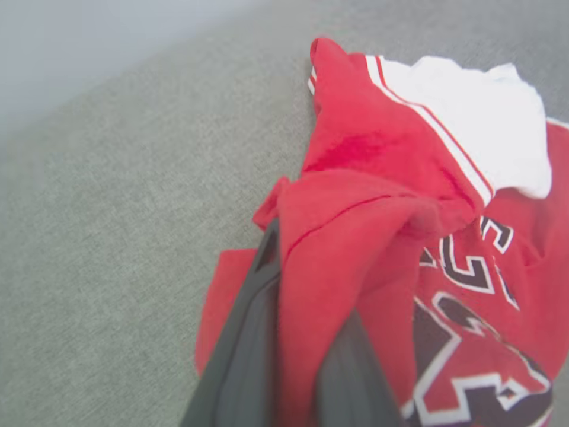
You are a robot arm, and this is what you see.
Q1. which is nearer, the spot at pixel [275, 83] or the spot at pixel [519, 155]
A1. spot at pixel [519, 155]

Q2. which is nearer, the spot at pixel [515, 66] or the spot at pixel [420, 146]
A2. spot at pixel [420, 146]

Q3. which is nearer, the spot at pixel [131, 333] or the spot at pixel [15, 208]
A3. spot at pixel [131, 333]

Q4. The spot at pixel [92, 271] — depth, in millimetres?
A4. 194

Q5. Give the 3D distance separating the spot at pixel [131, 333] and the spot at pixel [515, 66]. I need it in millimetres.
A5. 370

